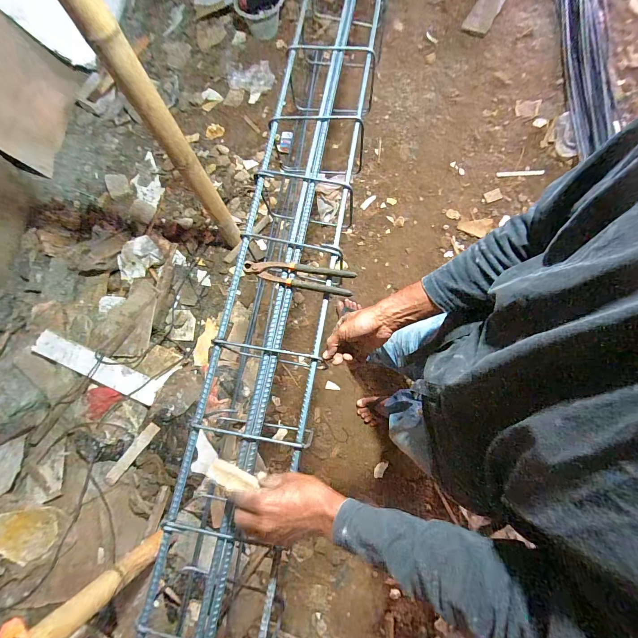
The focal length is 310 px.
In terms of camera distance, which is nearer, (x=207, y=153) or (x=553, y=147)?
(x=553, y=147)

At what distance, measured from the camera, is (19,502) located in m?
1.130

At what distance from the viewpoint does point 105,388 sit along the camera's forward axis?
1274 mm

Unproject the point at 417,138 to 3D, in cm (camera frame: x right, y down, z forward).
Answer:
(46.6, -85.2, 146.3)

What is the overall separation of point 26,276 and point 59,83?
1001 millimetres

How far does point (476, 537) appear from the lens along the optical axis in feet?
1.157

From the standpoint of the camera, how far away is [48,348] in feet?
4.336

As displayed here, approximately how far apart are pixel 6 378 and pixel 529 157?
8.353 feet

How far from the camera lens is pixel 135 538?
1.165m

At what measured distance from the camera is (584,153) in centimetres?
137.8

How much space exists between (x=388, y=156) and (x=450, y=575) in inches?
61.23

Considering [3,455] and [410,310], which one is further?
[3,455]

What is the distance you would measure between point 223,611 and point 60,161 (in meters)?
2.194

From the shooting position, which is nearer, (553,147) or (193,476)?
(193,476)

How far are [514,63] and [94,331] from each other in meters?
2.307

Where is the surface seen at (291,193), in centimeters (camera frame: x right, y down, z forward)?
(-12.9, -60.0, 148.2)

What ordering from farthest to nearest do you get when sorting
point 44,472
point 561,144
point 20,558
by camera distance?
point 561,144, point 44,472, point 20,558

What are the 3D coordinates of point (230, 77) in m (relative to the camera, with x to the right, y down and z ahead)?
(-0.478, -1.309, 1.683)

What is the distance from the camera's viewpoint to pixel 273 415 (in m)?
1.316

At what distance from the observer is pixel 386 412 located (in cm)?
126.9

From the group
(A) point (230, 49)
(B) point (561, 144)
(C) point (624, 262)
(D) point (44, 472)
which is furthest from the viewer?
(A) point (230, 49)

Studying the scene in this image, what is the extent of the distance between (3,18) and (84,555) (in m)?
2.282

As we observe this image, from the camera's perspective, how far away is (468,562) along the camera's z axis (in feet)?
1.066
